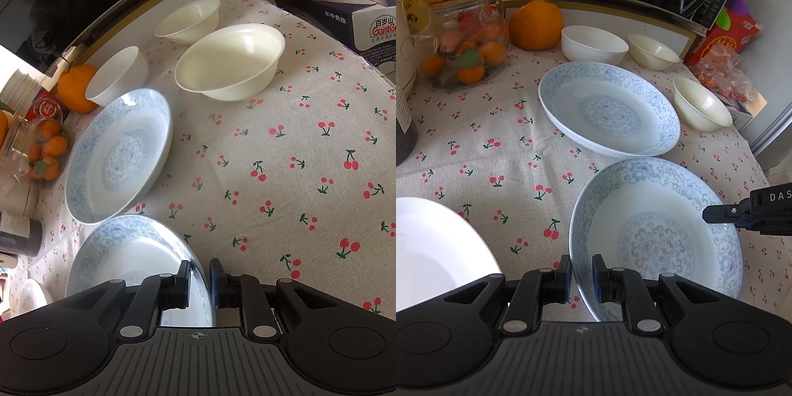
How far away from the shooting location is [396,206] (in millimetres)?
130

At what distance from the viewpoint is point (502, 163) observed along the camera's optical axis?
20.3 cm

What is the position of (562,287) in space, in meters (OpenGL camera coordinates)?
(-0.014, -0.041, -0.098)

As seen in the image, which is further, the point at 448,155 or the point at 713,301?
the point at 448,155

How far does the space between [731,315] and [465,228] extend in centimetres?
15.9

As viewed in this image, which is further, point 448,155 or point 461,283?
point 448,155

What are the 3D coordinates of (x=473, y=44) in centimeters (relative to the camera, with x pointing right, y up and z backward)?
(-15.2, 20.1, -21.3)

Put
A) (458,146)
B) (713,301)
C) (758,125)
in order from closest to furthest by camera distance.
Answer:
1. (713,301)
2. (458,146)
3. (758,125)

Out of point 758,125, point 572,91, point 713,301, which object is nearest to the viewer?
point 713,301

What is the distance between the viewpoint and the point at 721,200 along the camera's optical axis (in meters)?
0.27

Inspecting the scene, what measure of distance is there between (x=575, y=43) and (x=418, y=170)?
26.9 cm

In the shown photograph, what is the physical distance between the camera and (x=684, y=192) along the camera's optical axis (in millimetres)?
215

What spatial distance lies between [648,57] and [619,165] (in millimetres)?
304

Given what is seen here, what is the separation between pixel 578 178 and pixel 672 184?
93mm

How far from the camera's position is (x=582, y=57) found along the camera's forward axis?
29.7 cm

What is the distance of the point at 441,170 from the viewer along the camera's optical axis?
181 millimetres

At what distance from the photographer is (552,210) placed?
19.6 cm

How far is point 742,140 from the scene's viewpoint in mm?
371

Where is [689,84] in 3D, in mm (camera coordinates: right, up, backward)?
(171, 201, -340)

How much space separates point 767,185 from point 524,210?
420 mm

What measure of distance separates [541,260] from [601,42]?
14.82 inches

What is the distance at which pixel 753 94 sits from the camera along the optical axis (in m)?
0.57

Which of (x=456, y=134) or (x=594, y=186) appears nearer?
(x=594, y=186)
